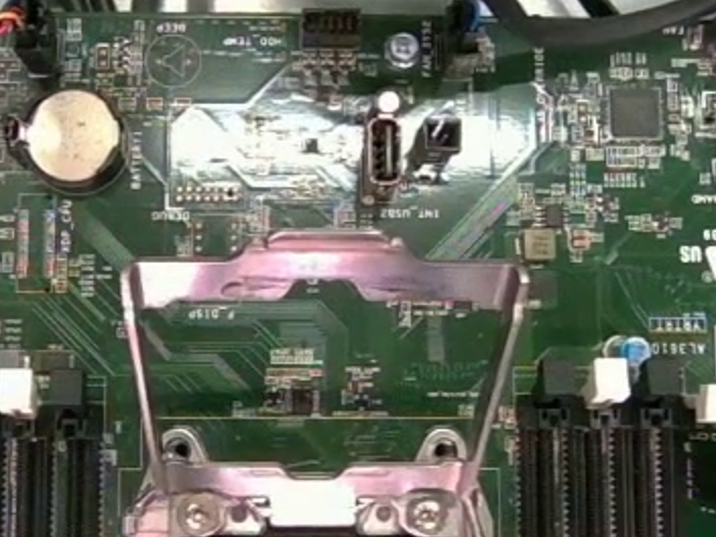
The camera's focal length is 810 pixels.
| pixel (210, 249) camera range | 17 cm |
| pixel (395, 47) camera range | 18 cm |
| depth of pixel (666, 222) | 18 cm |
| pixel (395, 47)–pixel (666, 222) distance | 7 cm |
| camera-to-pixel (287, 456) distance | 17 cm |
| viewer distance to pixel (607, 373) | 16 cm |
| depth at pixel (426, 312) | 18 cm |
